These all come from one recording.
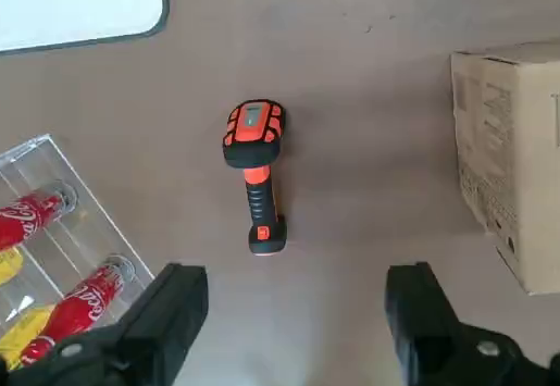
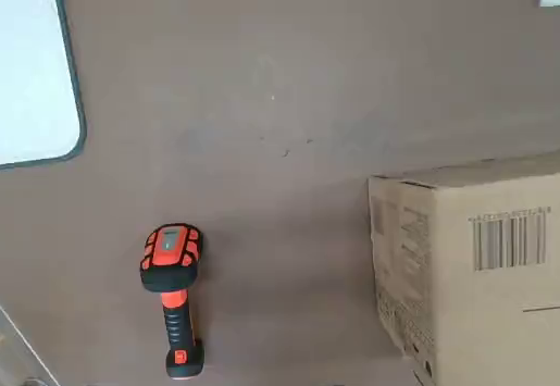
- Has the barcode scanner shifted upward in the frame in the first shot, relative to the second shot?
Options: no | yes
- yes
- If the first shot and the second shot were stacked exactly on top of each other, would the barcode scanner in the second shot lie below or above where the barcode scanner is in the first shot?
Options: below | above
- below
